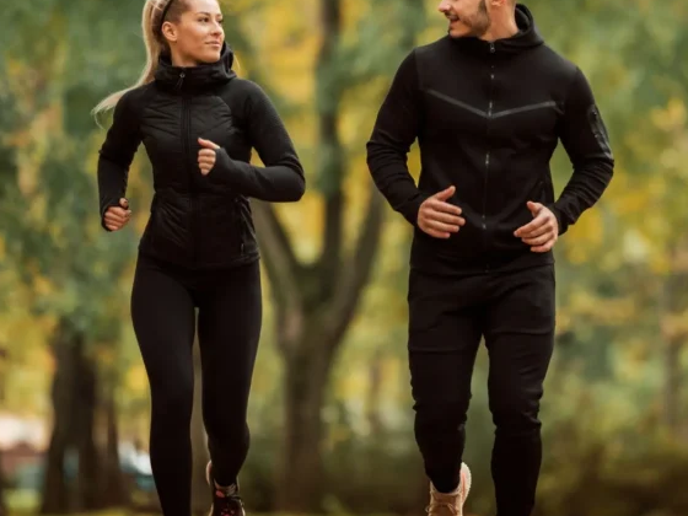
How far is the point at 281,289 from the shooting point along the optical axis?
1091 inches

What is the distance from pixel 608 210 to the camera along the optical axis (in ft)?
96.4

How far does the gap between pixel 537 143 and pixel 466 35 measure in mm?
526

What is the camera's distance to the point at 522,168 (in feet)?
27.1

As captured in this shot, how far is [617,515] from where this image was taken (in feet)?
101

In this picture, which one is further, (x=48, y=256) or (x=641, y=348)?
(x=641, y=348)

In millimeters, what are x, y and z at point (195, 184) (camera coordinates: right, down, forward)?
(-601, -297, 8392)

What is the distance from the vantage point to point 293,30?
32169 mm

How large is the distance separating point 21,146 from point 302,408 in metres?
6.24

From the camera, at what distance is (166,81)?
8.49 meters

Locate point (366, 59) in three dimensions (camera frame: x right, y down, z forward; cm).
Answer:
(26, -226, 2354)

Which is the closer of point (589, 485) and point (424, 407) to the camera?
point (424, 407)

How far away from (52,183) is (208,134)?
52.5 ft

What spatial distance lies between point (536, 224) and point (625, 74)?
56.8 ft

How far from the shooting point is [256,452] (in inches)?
1172

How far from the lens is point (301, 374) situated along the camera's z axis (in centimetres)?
2776

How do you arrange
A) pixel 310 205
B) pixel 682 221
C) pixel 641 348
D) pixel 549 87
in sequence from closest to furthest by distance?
pixel 549 87
pixel 682 221
pixel 310 205
pixel 641 348

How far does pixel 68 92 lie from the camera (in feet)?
75.8

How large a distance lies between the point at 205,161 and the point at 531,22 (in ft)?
4.84

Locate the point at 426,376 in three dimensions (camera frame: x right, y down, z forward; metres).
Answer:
(0.34, 0.48, 8.35)

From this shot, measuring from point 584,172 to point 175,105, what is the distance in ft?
5.60

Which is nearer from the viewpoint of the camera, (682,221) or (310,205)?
(682,221)

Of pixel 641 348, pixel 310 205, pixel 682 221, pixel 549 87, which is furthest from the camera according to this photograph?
pixel 641 348
